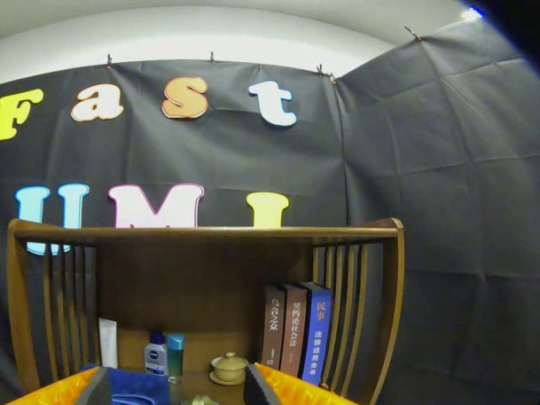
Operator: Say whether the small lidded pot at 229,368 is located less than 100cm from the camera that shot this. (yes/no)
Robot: Yes
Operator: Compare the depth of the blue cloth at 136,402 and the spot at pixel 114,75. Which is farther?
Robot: The spot at pixel 114,75
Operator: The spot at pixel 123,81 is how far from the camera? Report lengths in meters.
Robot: About 1.103m
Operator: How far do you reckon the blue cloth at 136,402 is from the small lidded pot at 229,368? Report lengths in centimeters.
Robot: About 23.4cm
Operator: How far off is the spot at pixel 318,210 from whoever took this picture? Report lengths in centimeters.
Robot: About 116.8cm
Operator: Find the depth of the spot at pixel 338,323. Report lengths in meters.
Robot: About 0.524m
